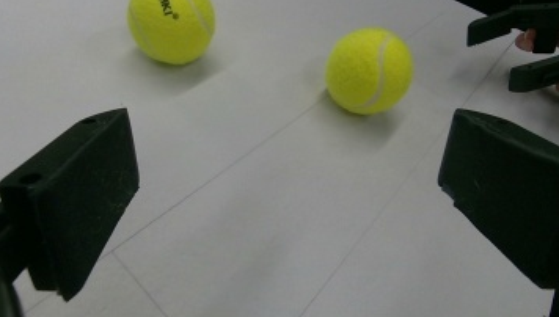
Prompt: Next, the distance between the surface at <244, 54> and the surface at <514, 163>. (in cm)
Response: Roughly 26.6 cm

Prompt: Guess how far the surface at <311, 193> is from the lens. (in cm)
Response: Roughly 22.6 cm

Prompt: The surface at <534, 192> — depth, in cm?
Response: Roughly 6.9 cm

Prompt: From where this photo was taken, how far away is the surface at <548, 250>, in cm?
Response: Roughly 6.8 cm

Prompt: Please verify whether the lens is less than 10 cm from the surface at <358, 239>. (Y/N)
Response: N

